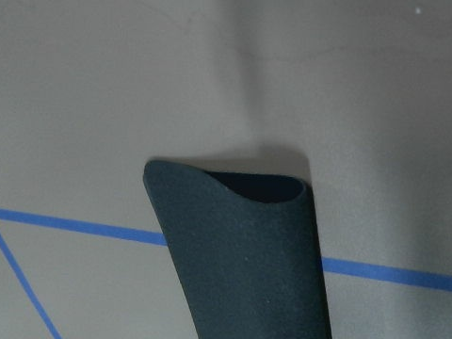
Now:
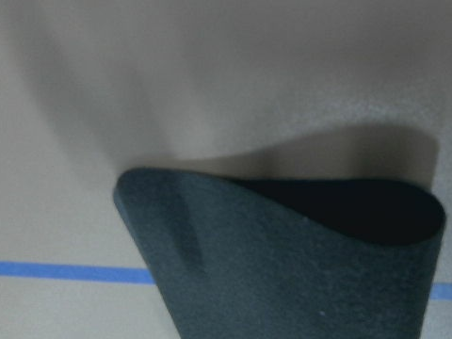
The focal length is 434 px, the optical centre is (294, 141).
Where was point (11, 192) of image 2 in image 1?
[92, 172]
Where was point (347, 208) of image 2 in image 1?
[262, 194]
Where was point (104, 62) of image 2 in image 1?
[140, 99]
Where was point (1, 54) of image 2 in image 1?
[95, 92]
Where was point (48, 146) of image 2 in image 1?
[112, 144]
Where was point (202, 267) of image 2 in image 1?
[188, 231]
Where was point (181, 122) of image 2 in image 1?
[176, 135]
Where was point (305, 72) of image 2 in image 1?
[233, 110]
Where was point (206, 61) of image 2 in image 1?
[186, 102]
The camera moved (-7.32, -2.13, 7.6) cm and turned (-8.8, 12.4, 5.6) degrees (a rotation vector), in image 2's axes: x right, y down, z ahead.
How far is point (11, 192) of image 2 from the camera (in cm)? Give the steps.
Match in image 1: (92, 172)
Lens distortion: small
Corrected for the turn = (92, 172) rotated by (8.8, -12.4, -5.6) degrees = (-35, 132)
Disparity in y = 132 - 192 = -60 px
Pixels from centre = 132 - 141 = -9 px
Depth = (focal length * move down - pixels from centre * move ahead) / disparity = (434 * (-2.13) - (-9) * 7.6) / (-60) = (-924.42 - (-68.4)) / (-60) = -856.02 / (-60) = 14.3 cm
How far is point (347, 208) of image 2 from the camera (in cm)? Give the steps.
Match in image 1: (262, 194)
Lens distortion: small
Corrected for the turn = (262, 194) rotated by (8.8, -12.4, -5.6) degrees = (167, 135)
Disparity in x = 167 - 347 = -180 px
Pixels from centre = 167 - 294 = -127 px
Depth = (focal length * move right - pixels from centre * move ahead) / disparity = (434 * (-7.32) - (-127) * 7.6) / (-180) = (-3176.88 - (-965.2)) / (-180) = -2211.68 / (-180) = 12.3 cm
